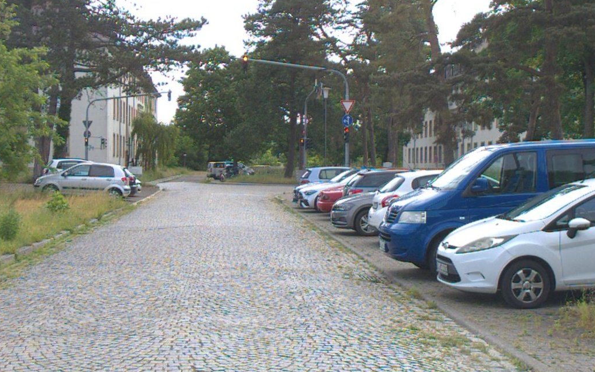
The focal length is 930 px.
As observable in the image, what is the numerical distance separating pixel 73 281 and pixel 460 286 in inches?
202

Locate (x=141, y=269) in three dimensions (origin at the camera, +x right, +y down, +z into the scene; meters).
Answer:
(-2.33, 1.19, 13.89)

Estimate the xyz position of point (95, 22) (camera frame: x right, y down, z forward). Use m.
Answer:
(-11.87, -9.14, 54.09)

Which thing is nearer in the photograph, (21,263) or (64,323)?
(64,323)

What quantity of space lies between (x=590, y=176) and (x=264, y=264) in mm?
5203

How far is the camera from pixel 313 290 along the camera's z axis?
12.2 meters

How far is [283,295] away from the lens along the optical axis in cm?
1131

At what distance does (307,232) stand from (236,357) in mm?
15201

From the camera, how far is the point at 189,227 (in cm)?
2309

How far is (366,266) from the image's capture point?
1580 centimetres

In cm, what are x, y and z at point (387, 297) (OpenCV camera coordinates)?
(114, 135, 1204)

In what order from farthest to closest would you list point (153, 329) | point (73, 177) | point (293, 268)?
1. point (73, 177)
2. point (293, 268)
3. point (153, 329)

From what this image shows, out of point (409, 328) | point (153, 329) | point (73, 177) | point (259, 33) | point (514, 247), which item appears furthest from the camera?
point (259, 33)

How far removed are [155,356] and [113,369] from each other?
628 mm

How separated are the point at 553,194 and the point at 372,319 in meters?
3.83

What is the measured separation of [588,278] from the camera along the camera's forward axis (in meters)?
11.3

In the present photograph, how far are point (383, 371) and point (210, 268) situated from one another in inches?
279

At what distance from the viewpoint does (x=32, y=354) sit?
7609mm

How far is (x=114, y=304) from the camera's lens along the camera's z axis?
1036cm

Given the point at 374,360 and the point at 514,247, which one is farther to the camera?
the point at 514,247

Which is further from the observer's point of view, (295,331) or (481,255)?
(481,255)

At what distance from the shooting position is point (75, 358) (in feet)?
23.9

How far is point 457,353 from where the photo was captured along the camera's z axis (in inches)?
332
